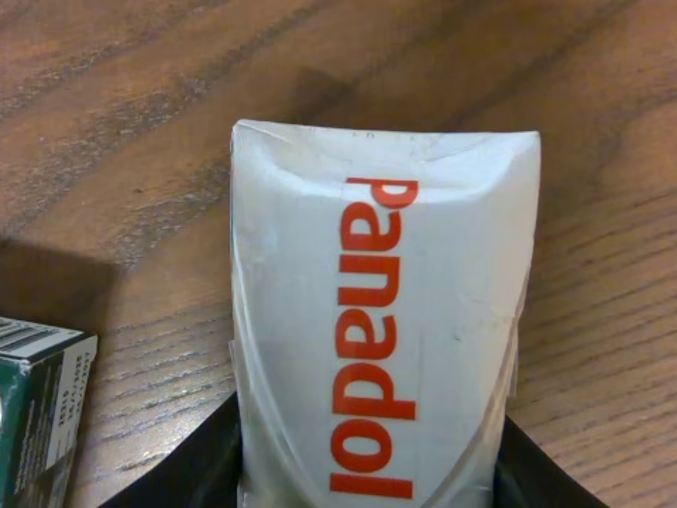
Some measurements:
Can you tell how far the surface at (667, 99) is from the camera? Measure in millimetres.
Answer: 96 mm
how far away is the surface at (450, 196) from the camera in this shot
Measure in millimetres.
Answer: 65 mm
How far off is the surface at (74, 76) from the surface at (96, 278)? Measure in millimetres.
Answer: 44 mm
